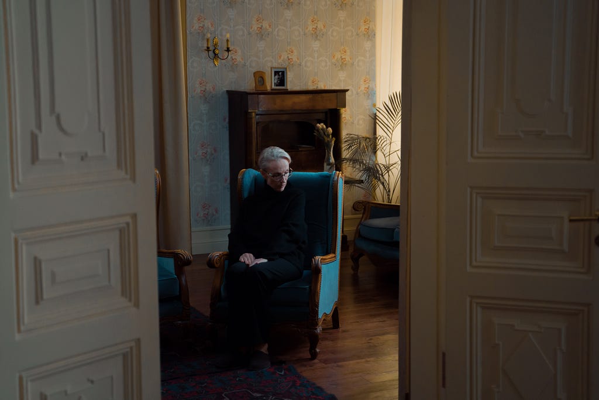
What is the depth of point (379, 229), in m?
5.316
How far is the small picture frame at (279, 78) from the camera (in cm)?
631.6
